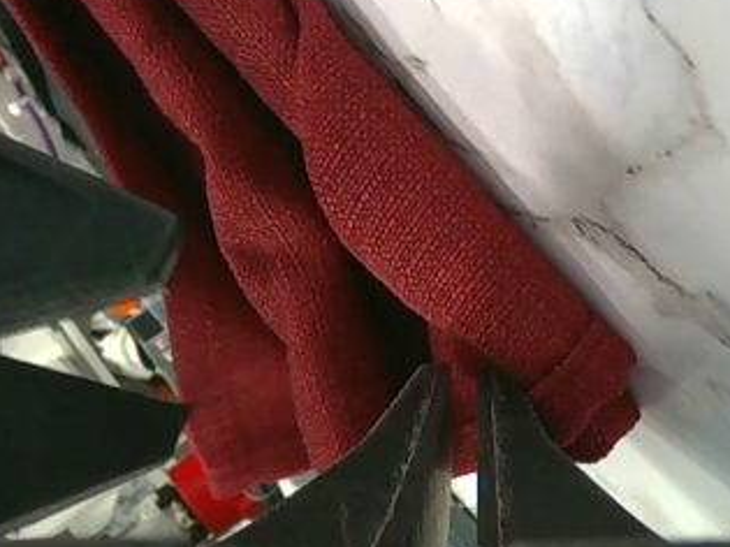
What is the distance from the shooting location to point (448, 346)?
140mm

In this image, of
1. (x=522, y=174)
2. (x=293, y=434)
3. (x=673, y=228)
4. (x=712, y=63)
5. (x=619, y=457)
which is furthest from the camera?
(x=293, y=434)

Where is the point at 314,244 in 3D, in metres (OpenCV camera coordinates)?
(-0.008, -0.005, 0.155)

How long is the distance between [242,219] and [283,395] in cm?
4.6

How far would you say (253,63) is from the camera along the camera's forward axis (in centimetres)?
14.3

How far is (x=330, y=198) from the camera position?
0.446 ft

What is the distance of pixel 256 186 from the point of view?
157mm

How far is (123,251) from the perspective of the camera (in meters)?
0.127

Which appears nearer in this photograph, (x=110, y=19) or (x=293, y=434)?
(x=110, y=19)

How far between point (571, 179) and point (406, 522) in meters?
0.047

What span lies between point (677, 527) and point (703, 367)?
5.3 centimetres

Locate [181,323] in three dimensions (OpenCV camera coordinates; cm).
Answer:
(-3.6, 1.0, 19.1)

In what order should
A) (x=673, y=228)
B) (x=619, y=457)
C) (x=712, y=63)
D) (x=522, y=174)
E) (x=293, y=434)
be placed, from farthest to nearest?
(x=293, y=434)
(x=619, y=457)
(x=522, y=174)
(x=673, y=228)
(x=712, y=63)

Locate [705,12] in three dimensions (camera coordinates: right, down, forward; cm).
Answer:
(2.9, -2.3, 7.5)

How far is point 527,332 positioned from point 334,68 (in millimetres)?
47

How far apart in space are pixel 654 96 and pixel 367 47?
0.060 metres

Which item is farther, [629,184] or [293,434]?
[293,434]

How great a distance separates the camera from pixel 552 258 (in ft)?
0.426

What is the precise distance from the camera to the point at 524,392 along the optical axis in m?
0.131

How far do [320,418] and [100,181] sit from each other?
0.058 m

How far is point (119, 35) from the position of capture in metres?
0.167

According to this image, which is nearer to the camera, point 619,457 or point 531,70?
point 531,70

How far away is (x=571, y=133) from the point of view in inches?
4.15
